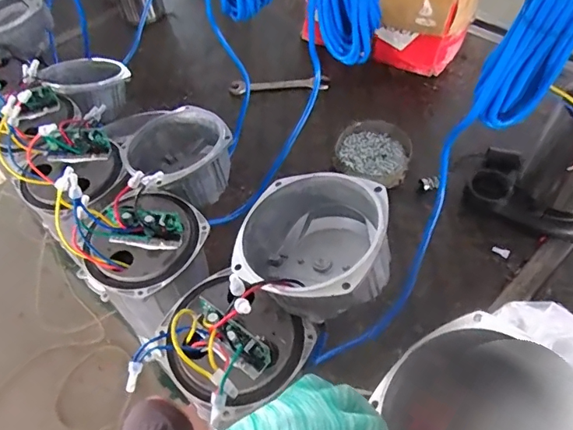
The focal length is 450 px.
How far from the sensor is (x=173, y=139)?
0.637 m

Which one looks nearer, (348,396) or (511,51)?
(348,396)

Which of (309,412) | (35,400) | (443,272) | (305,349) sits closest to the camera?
(309,412)

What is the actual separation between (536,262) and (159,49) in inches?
35.17

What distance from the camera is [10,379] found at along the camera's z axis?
1.435 meters

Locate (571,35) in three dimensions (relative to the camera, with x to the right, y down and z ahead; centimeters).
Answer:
(24.4, -15.4, 40.5)

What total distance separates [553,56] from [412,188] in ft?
1.309

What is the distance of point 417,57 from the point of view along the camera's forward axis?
3.319ft

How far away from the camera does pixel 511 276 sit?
715mm

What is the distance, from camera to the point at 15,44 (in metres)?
0.717

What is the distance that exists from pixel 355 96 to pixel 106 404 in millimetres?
1224

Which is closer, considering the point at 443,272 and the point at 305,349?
the point at 305,349

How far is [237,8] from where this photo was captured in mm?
665

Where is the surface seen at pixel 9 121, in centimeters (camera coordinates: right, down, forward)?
(-33.4, -11.3, 52.0)

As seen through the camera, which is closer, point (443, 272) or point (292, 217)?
point (292, 217)

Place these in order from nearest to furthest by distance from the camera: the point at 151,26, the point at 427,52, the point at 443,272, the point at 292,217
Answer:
the point at 292,217 < the point at 443,272 < the point at 427,52 < the point at 151,26

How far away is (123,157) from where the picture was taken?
568mm

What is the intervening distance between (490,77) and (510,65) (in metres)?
0.019

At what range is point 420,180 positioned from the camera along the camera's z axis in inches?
31.93

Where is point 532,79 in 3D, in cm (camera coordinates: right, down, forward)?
(23.7, -13.1, 45.1)

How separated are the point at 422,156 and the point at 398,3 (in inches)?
13.51

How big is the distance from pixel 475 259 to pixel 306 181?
0.409m

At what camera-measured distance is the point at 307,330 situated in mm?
428
